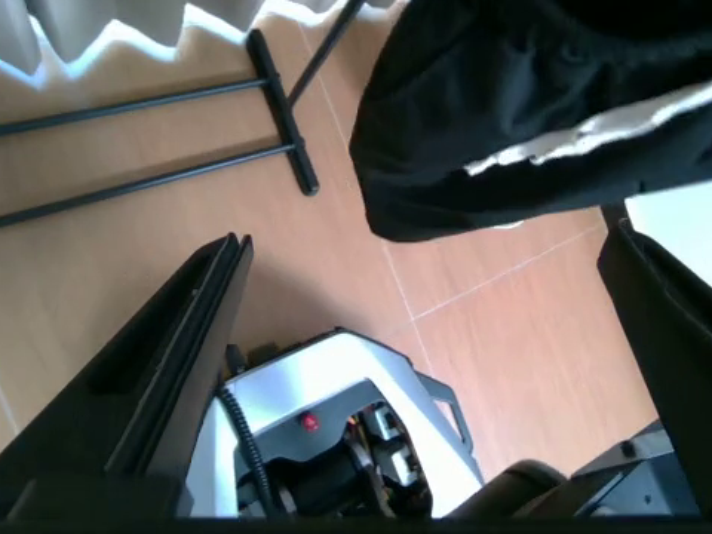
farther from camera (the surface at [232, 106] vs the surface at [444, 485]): the surface at [232, 106]
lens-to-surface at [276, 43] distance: 1200mm
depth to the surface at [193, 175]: 1082mm
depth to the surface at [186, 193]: 1083mm
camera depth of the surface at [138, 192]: 1041mm
